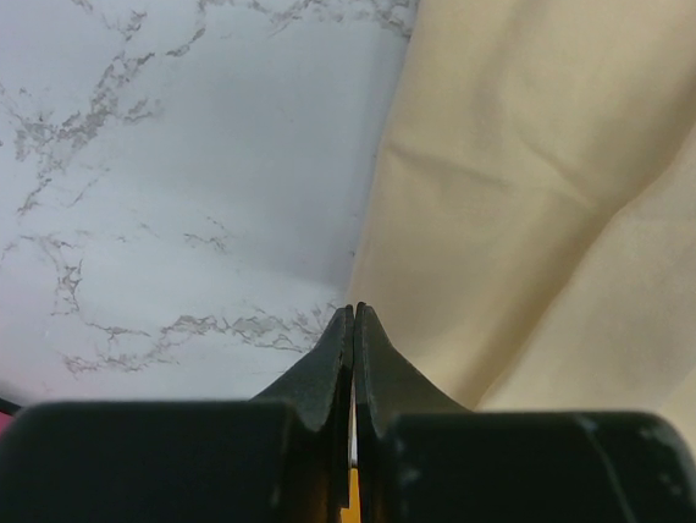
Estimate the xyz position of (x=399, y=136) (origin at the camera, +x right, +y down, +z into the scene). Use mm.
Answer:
(16, -37, 143)

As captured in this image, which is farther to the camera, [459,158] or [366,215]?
[366,215]

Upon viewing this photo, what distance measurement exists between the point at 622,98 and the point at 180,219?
157 mm

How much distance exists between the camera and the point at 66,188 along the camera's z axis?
7.92 inches

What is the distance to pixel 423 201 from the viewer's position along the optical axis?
149mm

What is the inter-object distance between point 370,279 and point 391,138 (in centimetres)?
5.1

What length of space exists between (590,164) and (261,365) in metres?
0.158

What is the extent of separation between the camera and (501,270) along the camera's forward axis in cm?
15.4

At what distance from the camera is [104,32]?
6.29 inches

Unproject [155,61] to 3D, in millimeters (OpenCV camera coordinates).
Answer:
(-64, -67, 160)

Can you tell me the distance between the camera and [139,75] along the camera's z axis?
164mm

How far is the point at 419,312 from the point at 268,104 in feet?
0.287

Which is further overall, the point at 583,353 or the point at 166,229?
the point at 166,229

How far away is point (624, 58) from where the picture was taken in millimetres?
117

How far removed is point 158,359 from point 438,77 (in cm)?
19.1

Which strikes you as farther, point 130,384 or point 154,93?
point 130,384

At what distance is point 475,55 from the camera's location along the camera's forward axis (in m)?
0.125

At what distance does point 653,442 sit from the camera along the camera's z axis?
0.105ft

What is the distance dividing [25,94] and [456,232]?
0.555 feet

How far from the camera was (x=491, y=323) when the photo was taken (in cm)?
16.6

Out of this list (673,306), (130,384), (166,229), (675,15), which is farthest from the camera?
(130,384)

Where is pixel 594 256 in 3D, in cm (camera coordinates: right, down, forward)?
(7.0, -0.2, 13.5)

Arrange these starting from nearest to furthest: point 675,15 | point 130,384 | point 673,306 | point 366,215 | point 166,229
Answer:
point 675,15
point 673,306
point 366,215
point 166,229
point 130,384
